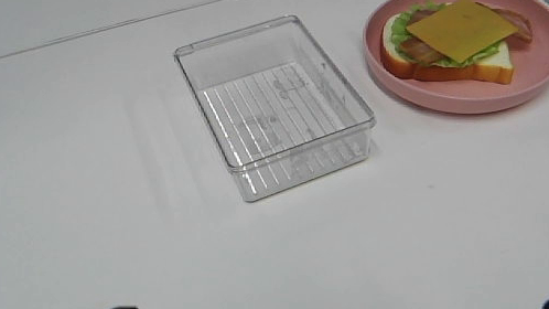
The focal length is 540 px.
Give the 3D distance separating the plate located at (538, 60) and the box located at (289, 123). [inches]
10.6

Set the gripper width for the sandwich located at (433, 41): how wide is it? [inches]
5.1

Is the box located at (289, 123) more than 9 inches in width? Reply YES or NO.
NO.

